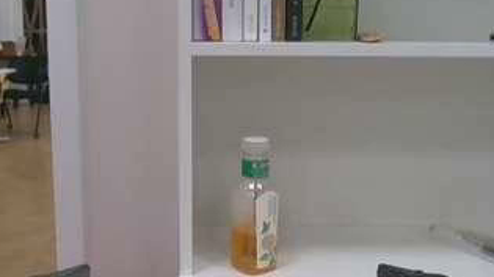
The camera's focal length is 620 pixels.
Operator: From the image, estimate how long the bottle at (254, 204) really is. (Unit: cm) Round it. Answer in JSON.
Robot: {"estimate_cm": 21}
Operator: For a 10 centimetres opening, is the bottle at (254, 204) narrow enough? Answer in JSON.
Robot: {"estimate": true}
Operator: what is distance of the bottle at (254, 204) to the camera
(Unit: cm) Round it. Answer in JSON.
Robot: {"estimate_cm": 90}
